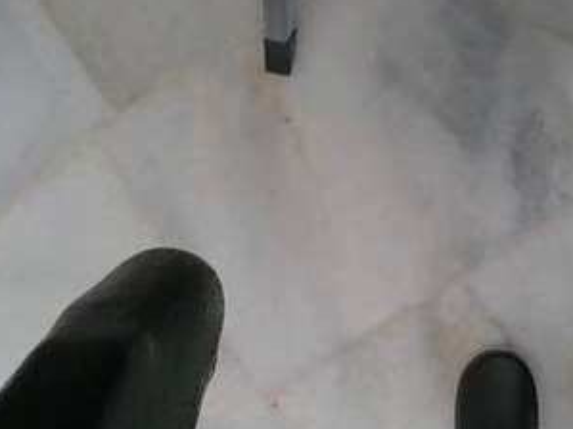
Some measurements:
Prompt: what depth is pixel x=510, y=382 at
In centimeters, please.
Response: 60.9 centimeters.

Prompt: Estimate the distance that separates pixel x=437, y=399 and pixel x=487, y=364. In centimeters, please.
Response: 5.3 centimeters.

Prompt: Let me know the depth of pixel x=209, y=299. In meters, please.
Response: 0.103 meters.

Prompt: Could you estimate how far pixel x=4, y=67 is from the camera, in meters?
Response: 0.693 meters.

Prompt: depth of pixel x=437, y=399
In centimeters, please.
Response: 63.3 centimeters.

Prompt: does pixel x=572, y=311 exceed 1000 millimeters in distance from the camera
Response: No.

